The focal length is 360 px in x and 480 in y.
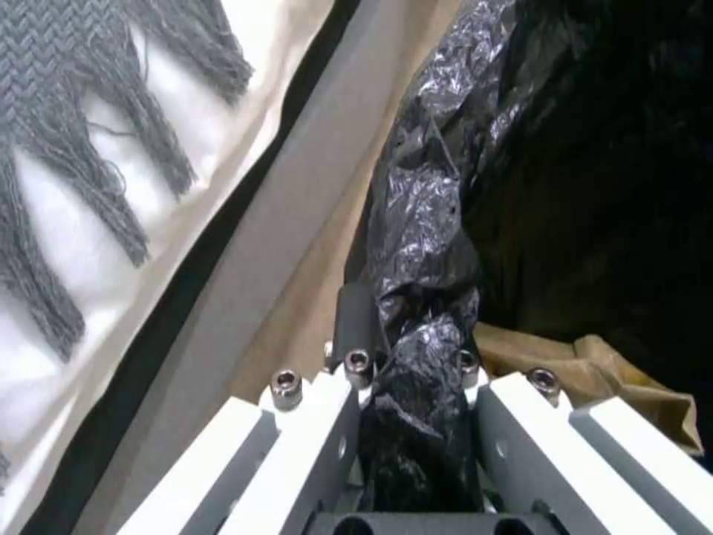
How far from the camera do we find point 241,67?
318 mm

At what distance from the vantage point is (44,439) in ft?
0.789

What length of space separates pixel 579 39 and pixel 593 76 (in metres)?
0.018

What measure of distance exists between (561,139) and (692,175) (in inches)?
2.54

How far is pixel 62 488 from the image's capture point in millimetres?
312

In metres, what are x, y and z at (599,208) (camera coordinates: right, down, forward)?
(0.132, -0.026, 0.198)

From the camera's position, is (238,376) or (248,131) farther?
(238,376)

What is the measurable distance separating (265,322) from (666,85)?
1.886 ft

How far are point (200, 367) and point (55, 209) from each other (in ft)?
1.098

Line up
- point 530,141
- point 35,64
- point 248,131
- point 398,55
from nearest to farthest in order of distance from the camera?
point 530,141, point 35,64, point 248,131, point 398,55

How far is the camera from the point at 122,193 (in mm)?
254

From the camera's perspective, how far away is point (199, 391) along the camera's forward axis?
0.543m

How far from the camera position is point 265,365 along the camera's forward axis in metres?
0.599

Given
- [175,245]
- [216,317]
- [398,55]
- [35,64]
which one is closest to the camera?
[35,64]

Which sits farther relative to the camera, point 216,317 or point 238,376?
point 238,376

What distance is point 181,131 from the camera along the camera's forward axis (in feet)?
0.926

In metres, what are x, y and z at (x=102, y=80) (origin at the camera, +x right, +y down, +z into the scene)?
(-0.166, -0.093, 0.233)

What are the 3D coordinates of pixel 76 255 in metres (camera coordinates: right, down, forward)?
(-0.185, -0.008, 0.237)

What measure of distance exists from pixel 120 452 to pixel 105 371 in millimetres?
205

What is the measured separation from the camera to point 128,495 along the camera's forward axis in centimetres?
48.5

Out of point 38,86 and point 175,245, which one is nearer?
point 38,86

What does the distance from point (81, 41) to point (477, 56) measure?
9.24 inches

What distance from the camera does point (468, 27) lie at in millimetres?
139
